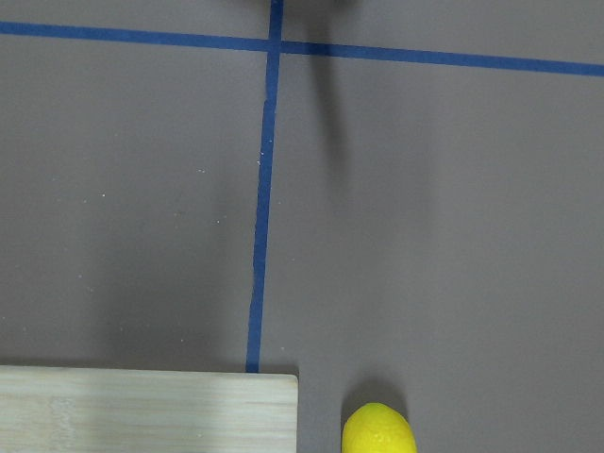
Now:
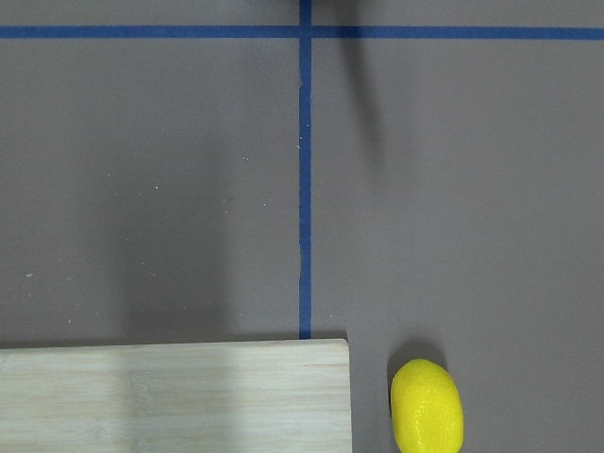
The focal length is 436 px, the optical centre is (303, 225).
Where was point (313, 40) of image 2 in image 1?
[282, 55]
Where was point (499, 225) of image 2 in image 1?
[469, 259]
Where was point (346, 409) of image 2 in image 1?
out of view
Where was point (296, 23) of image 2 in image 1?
[266, 37]
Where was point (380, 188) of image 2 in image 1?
[343, 212]
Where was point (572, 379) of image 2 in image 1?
[544, 436]
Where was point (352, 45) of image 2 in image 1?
[321, 63]
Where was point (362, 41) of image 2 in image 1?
[333, 59]
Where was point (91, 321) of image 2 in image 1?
[15, 337]
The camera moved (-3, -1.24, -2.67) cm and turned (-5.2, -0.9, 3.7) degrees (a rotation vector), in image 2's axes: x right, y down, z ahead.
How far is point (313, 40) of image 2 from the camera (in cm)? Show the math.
Same point in image 1: (282, 55)
Lens distortion: small
With the camera's turn undone = (282, 55) rotated by (5.2, 0.9, -3.7) degrees = (275, 9)
Parallax in x = 275 - 313 = -38 px
Pixels from centre = 275 - 303 = -28 px
Depth = (focal length * move right - pixels from centre * move ahead) / parallax = (436 * (-3) - (-28) * (-2.67)) / (-38) = (-1308 - 74.76) / (-38) = -1382.76 / (-38) = 36.4 cm
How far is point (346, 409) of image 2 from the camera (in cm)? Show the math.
Same point in image 1: out of view, so can't triangulate
Estimated depth ≈ 36.2 cm
